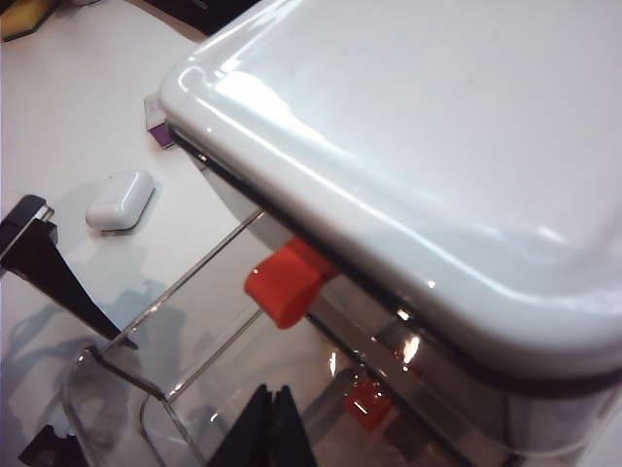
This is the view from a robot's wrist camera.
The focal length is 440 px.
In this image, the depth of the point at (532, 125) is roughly 0.078 m.
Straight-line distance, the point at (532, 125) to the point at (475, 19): 0.038 m.
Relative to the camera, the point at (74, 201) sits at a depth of 0.398 m.
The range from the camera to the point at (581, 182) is 0.068 m.
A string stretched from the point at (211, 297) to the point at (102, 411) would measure 0.087 m.
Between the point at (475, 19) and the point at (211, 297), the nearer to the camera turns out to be the point at (475, 19).
